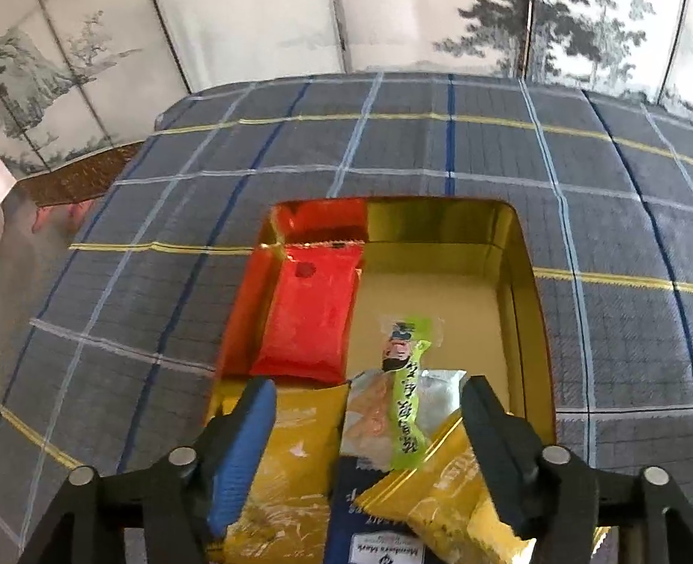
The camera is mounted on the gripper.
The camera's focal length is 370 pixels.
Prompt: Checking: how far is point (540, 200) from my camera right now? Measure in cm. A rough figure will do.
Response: 30 cm

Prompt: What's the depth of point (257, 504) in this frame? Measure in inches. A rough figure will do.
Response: 6 in

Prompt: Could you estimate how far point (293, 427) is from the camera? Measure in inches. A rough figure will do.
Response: 7 in

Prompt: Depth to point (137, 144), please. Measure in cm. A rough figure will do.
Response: 121 cm

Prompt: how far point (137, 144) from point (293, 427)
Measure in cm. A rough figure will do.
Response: 144 cm

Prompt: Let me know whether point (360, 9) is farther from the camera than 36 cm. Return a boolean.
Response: true

